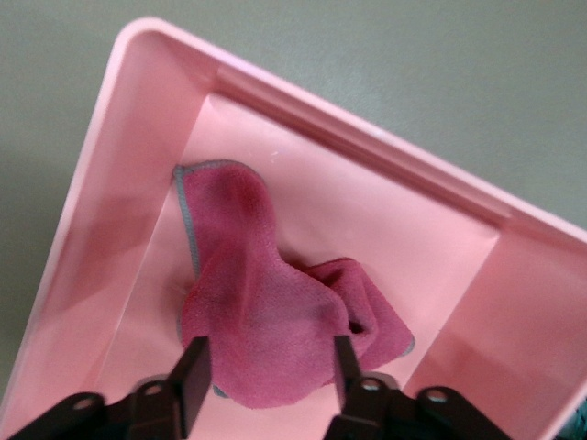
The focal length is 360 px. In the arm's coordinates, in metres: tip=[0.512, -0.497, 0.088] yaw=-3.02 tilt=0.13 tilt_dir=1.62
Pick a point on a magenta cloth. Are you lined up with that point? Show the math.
Magenta cloth: at (267, 313)
Going straight down, the gripper lands at: (277, 301)
Gap right in the image ≈ -0.006 m
Gap up in the image ≈ -0.007 m
Image right, in the arm's axes = (cos(yaw), sin(yaw)) = (cos(-3.02), sin(-3.02)) = (-0.993, -0.121)
Image up, in the arm's axes = (-sin(yaw), cos(yaw)) = (0.121, -0.993)
Move = gap right * image right + gap up * image up = -0.006 * (-0.993, -0.121) + (-0.007) * (0.121, -0.993) = (0.005, 0.008) m
New position = tip + move = (0.512, -0.497) + (0.005, 0.008) = (0.517, -0.489) m
Distance to move = sqrt(0.005^2 + 0.008^2) = 0.009 m
Lined up (within 0.02 m)? 0.009 < 0.02, so yes
